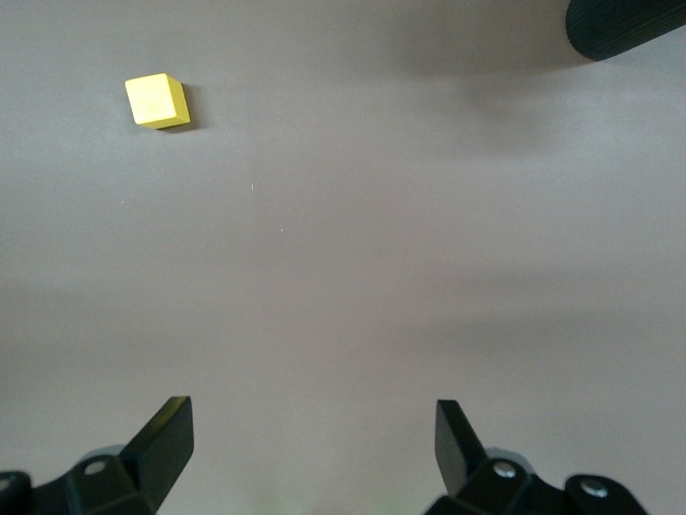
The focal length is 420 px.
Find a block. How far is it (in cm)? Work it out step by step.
Position in the image: (155, 96)
Endpoints: (131, 107), (183, 95)
Size in pixels = sqrt((183 - 131)^2 + (107 - 95)^2) = 53 px
Actual size ≈ 6.1 cm
Depth = focal length * actual size / size in pixels = 420 * 6.1 / 53 = 48.3 cm
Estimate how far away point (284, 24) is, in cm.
50.5
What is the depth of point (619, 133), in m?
0.535
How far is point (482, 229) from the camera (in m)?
0.558
